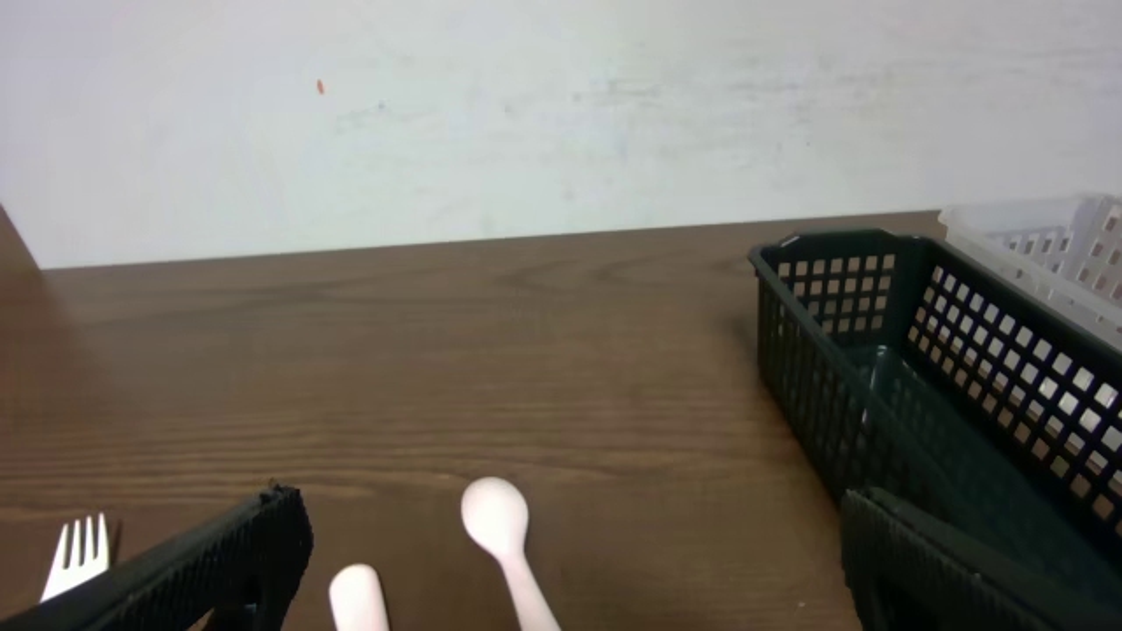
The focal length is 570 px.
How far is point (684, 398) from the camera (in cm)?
38.0
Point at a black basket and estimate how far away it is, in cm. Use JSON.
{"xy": [944, 388], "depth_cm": 35.6}
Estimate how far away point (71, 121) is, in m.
0.552
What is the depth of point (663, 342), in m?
0.439
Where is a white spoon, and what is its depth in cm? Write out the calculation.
Position in the image: (356, 588)
Edges: (332, 605), (380, 595)
Apparent size = sqrt((380 - 332)^2 + (605 - 595)^2) = 49 px
True size: about 2.2 cm
Depth = focal length * true size / apparent size = 570 * 2.2 / 49 = 25.6 cm
